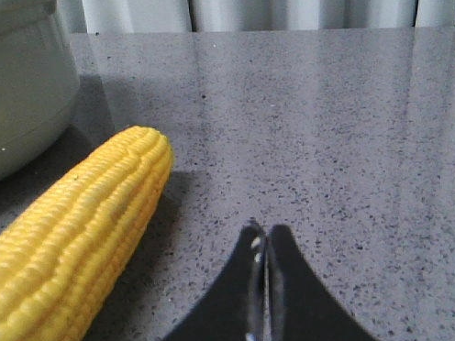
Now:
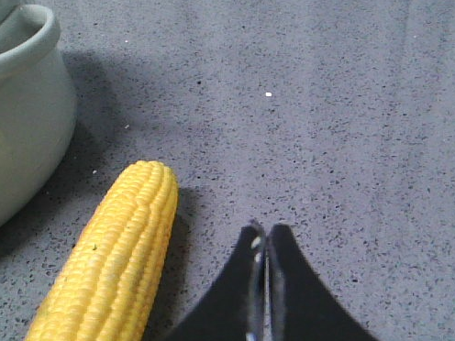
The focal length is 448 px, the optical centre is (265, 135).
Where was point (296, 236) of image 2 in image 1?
[296, 212]
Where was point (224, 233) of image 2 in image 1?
[218, 207]
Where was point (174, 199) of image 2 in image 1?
[168, 162]
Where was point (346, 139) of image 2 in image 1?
[350, 138]
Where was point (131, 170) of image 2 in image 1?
[126, 131]
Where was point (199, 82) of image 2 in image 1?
[204, 96]
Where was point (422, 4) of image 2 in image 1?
[424, 47]
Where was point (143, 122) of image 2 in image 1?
[144, 123]
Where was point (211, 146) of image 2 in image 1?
[211, 141]
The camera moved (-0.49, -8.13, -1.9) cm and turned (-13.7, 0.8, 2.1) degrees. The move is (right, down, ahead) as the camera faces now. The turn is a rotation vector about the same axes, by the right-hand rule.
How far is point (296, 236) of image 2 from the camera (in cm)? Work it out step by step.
In image 1: (296, 212)
Lens distortion: small
Without the rotation = (296, 212) rotated by (13.7, -0.8, -2.1) degrees = (290, 103)
Shift in y = 103 - 236 = -133 px
Pixels from centre = 103 - 135 = -32 px
Depth = (focal length × move down - pixels from centre × move ahead) / shift = (448 × (-8.13) - (-32) × (-1.9)) / (-133) = (-3642.24 - 60.8) / (-133) = -3703.04 / (-133) = 27.8 cm
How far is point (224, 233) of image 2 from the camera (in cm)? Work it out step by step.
In image 1: (218, 207)
Lens distortion: small
Without the rotation = (218, 207) rotated by (13.7, -0.8, -2.1) degrees = (213, 101)
Shift in y = 101 - 233 = -132 px
Pixels from centre = 101 - 135 = -34 px
Depth = (focal length × move down - pixels from centre × move ahead) / shift = (448 × (-8.13) - (-34) × (-1.9)) / (-132) = (-3642.24 - 64.6) / (-132) = -3706.84 / (-132) = 28.1 cm
